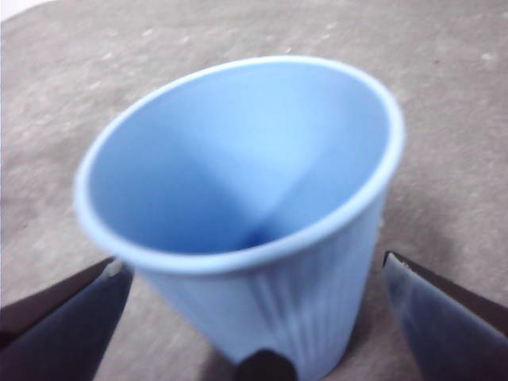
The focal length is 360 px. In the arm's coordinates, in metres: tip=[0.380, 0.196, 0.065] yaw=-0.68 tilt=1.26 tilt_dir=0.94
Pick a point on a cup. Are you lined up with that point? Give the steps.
Cup: pixel (245, 199)
Where the gripper would land, going straight down: (275, 327)
Error right in the image ~ -0.005 m
Error up in the image ~ 0.028 m
Image right, in the arm's axes = (cos(yaw), sin(yaw)) = (cos(-0.68), sin(-0.68)) = (0.778, -0.629)
Image up, in the arm's axes = (-sin(yaw), cos(yaw)) = (0.629, 0.778)
Move = error right * image right + error up * image up = -0.005 * (0.778, -0.629) + 0.028 * (0.629, 0.778) = (0.014, 0.025) m
New position = tip + move = (0.380, 0.196) + (0.014, 0.025) = (0.394, 0.221) m
Length of the move = sqrt(0.014**2 + 0.025**2) = 0.029 m
Lined up (within 0.02 m)? 0.029 >= 0.02, so no
